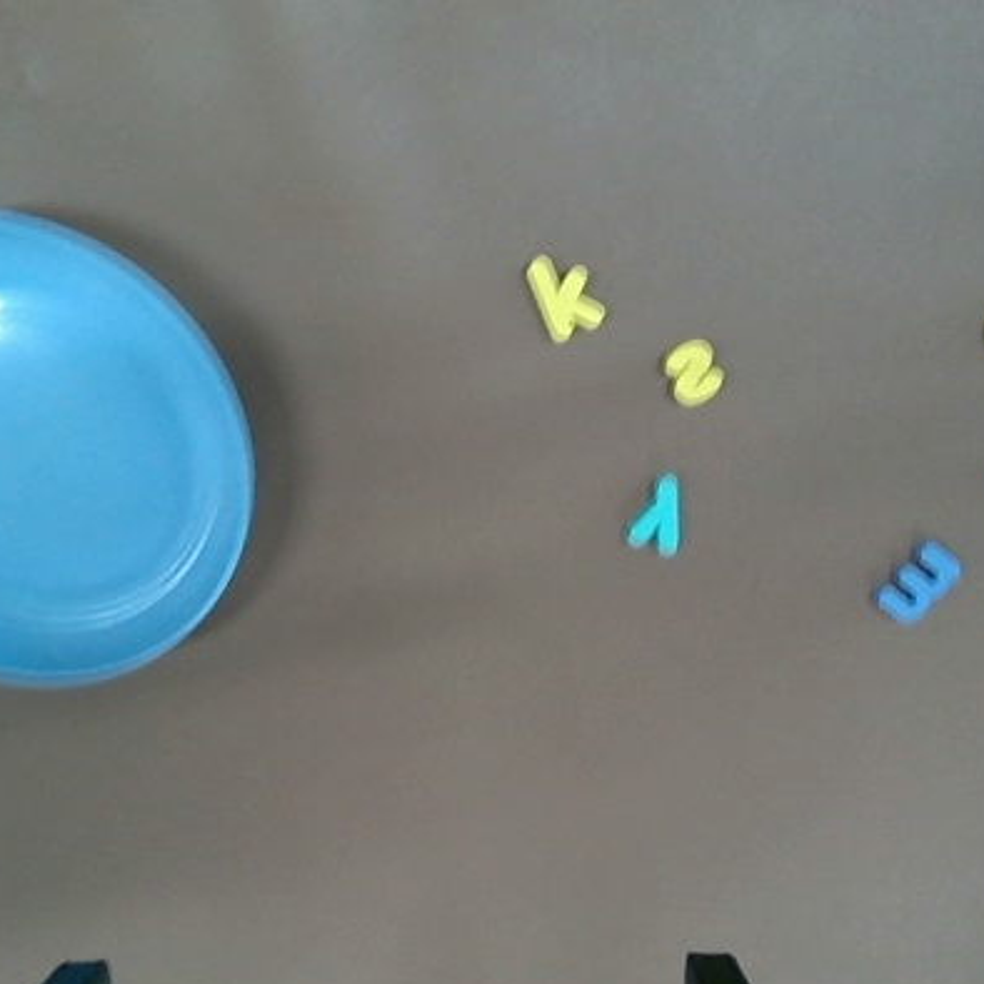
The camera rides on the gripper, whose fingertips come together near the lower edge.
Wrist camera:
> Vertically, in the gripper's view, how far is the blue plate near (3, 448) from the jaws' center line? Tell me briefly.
4.3 inches up.
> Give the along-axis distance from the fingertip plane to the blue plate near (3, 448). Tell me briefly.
10.0 inches along the approach axis.
